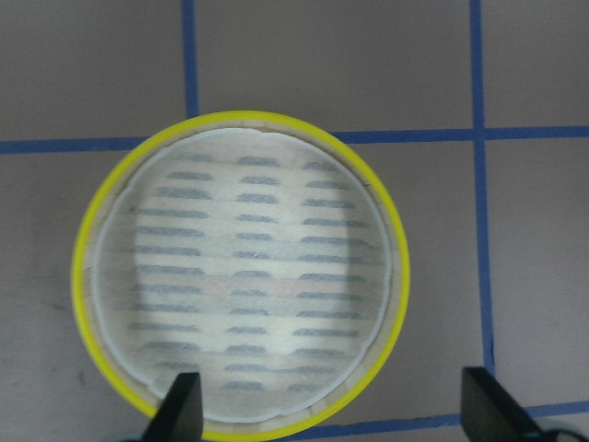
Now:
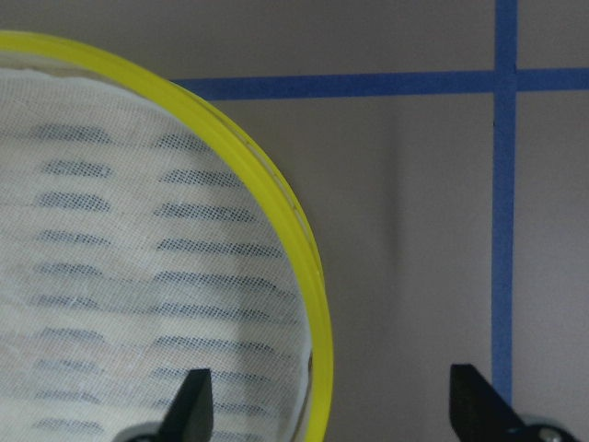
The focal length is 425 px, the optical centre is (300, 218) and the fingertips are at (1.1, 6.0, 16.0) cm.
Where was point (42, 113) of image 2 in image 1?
[245, 151]
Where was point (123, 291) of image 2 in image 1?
[285, 248]
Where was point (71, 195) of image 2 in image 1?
[258, 195]
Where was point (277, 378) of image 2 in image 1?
[368, 295]
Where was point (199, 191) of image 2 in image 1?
[327, 192]
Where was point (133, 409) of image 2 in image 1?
[287, 317]
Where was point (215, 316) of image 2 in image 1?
[335, 260]
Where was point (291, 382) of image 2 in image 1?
[376, 296]
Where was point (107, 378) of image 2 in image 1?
[273, 299]
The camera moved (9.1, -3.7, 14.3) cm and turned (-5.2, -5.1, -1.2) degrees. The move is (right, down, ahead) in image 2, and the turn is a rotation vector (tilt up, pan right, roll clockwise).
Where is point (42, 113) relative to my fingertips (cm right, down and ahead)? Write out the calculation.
Same point in image 1: (245, 151)
Lens distortion: small
With the camera's turn undone = (245, 151) rotated by (5.2, 5.1, 1.2) degrees = (284, 111)
Shift in x = 284 - 42 = 242 px
Pixels from centre = 284 - 300 = -16 px
Depth = (focal length * move right - pixels from centre * move ahead) / shift = (425 * 9.1 - (-16) * 14.3) / 242 = (3867.5 - (-228.8)) / 242 = 4096.3 / 242 = 16.9 cm
Right of the camera = (x - centre x) * depth / focal length = (42 - 300) * 16.9 / 425 = -10.3 cm
Down from the camera = (y - centre y) * depth / focal length = (113 - 218) * 16.9 / 425 = -4.2 cm
From the fingertips = (right, down, depth) - fingertips = (-10.3, -4.2, 16.9) - (1.1, 6.0, 16.0) = (-11.4, -10.2, 0.9) cm
Would closing now pinch that exact spot? no
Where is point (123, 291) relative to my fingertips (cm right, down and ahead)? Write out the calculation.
Same point in image 1: (285, 248)
Lens distortion: small
With the camera's turn undone = (285, 248) rotated by (5.2, 5.1, 1.2) degrees = (323, 209)
Shift in x = 323 - 123 = 200 px
Pixels from centre = 323 - 300 = 23 px
Depth = (focal length * move right - pixels from centre * move ahead) / shift = (425 * 9.1 - 23 * 14.3) / 200 = (3867.5 - 328.9) / 200 = 3538.6 / 200 = 17.7 cm
Right of the camera = (x - centre x) * depth / focal length = (123 - 300) * 17.7 / 425 = -7.4 cm
Down from the camera = (y - centre y) * depth / focal length = (291 - 218) * 17.7 / 425 = 3.0 cm
From the fingertips = (right, down, depth) - fingertips = (-7.4, 3.0, 17.7) - (1.1, 6.0, 16.0) = (-8.5, -3.0, 1.7) cm
Would closing now pinch that exact spot? no
